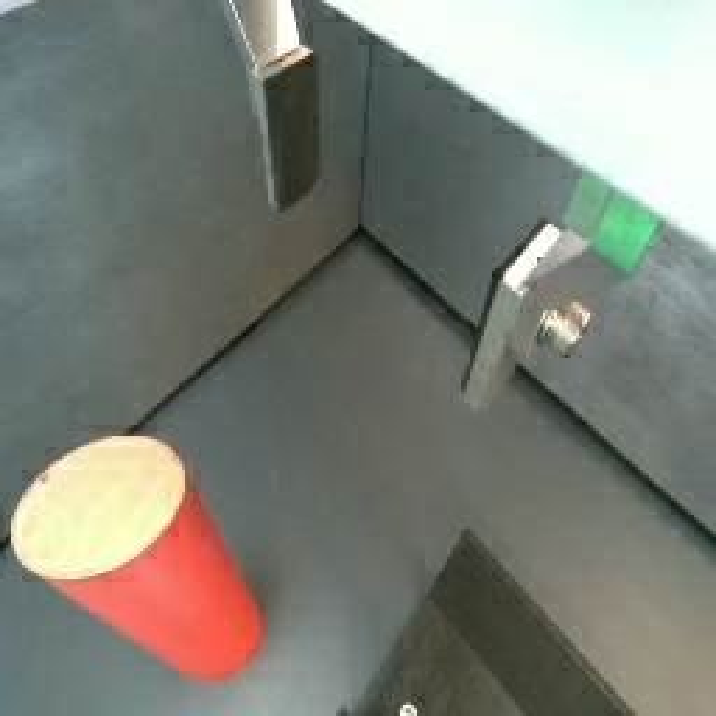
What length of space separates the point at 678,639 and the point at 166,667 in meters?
0.302

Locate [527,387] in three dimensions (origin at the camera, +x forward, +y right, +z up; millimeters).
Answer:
(340, 138, -15)

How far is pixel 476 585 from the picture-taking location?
9.74 inches

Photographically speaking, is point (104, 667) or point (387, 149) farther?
point (387, 149)

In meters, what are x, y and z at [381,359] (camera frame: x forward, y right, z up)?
(0.354, 0.026, 0.001)

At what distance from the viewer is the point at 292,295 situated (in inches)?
15.14

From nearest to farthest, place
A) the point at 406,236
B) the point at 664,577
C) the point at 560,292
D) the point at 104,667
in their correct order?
the point at 560,292, the point at 104,667, the point at 664,577, the point at 406,236

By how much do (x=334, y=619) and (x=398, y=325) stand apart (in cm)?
18.2

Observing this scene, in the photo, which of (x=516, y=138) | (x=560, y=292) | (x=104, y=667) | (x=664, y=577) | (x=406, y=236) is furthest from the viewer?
(x=406, y=236)

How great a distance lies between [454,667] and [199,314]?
253mm

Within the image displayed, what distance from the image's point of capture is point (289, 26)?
4.56 inches

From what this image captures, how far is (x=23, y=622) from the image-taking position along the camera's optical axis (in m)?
0.265

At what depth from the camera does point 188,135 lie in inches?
12.91

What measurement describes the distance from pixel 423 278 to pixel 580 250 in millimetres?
293

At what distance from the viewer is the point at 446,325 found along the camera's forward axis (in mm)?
370

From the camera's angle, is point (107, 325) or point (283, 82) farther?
point (107, 325)

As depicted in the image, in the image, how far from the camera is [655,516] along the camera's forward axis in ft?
0.957

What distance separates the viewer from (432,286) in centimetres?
37.9

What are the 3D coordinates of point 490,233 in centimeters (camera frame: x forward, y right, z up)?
(35.2, 11.4, 7.7)

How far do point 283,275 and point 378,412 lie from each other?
123mm

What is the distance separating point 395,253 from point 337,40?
0.497ft

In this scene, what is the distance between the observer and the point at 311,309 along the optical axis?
0.378 meters

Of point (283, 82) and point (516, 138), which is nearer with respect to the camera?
point (283, 82)
